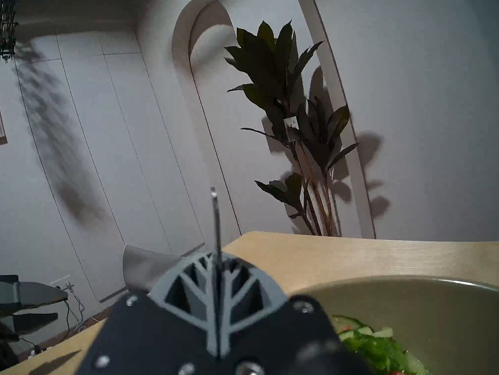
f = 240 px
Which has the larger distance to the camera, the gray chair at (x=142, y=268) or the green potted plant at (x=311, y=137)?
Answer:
The gray chair.
